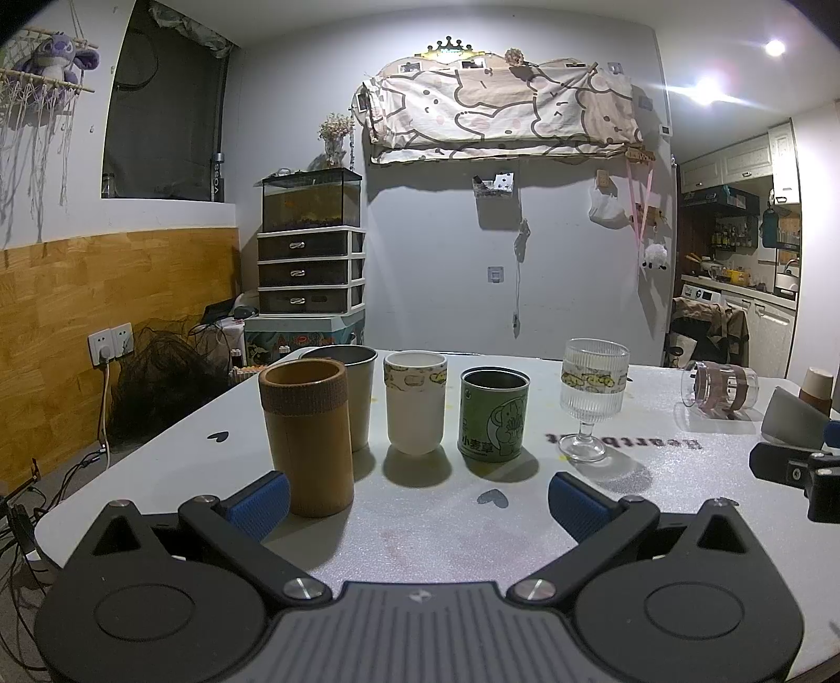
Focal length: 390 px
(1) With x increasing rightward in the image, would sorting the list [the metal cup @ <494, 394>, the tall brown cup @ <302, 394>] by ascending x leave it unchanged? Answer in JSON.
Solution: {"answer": "no"}
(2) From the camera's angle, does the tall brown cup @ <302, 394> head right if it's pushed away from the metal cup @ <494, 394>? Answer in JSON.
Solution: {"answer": "no"}
